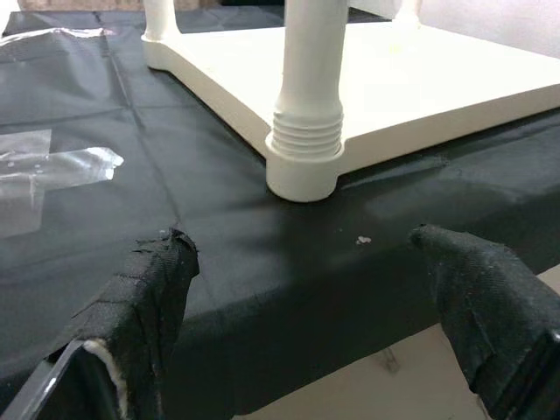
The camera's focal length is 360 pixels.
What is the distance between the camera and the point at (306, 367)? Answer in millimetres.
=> It's roughly 239 millimetres from the lens.
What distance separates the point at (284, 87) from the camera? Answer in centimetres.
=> Around 22.9 centimetres.
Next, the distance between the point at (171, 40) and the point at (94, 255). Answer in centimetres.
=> Somewhere around 36.4 centimetres.
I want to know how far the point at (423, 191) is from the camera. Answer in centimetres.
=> Around 28.5 centimetres.
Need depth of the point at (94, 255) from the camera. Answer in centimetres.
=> About 21.0 centimetres.
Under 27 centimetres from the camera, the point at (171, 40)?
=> no
